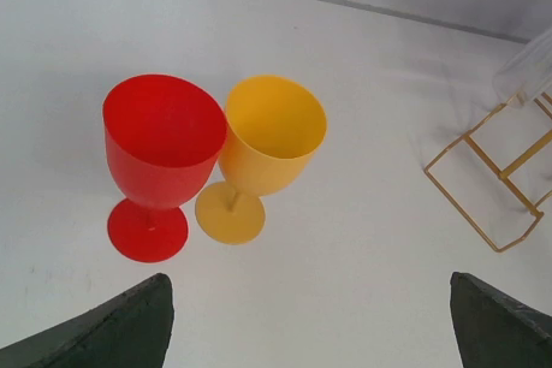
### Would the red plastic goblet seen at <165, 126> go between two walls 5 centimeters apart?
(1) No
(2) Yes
1

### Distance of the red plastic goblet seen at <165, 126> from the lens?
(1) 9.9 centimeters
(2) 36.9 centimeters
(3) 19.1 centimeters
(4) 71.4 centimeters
2

